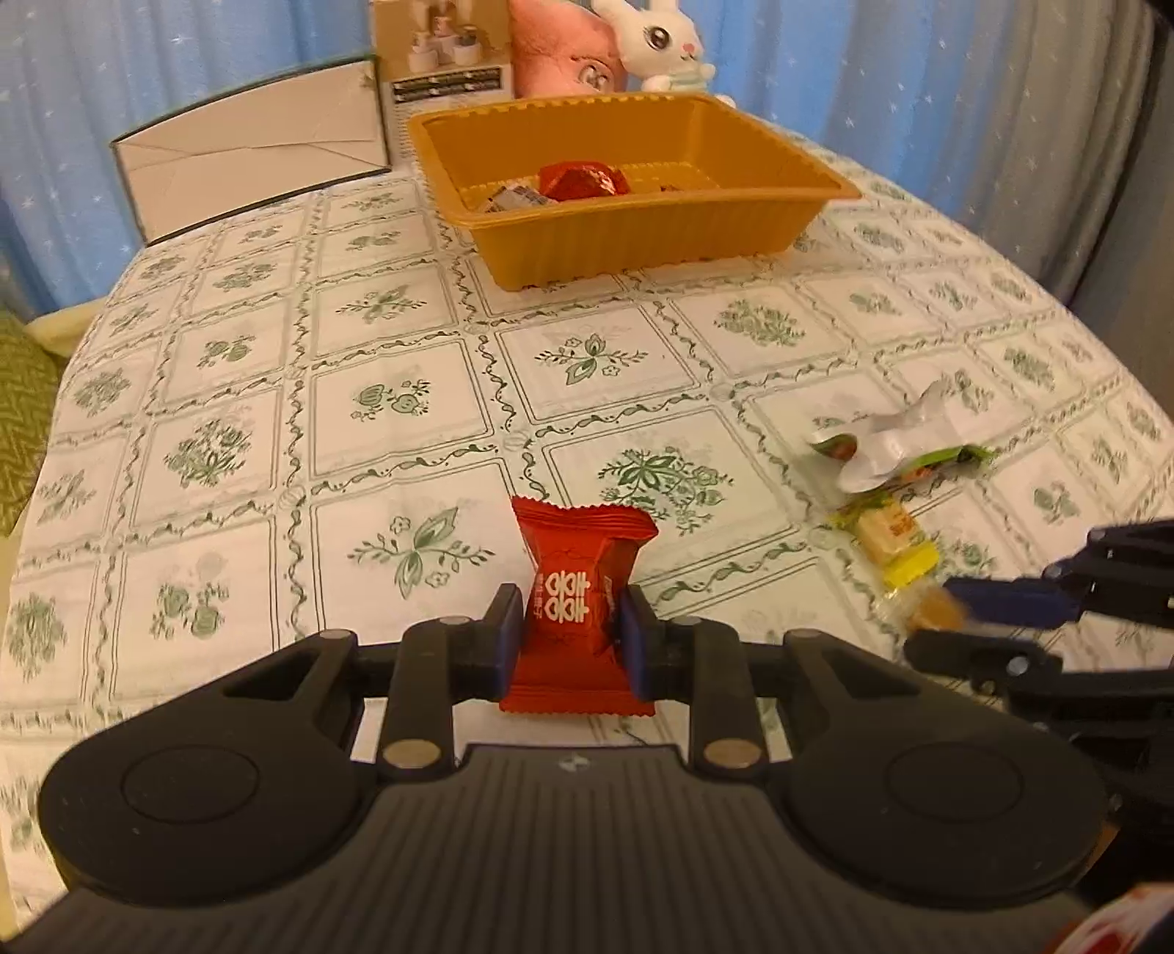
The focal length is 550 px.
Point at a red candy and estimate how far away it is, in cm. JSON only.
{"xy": [574, 604], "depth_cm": 13.7}
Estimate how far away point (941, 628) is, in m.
0.154
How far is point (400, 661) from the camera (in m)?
0.083
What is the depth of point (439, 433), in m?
0.236
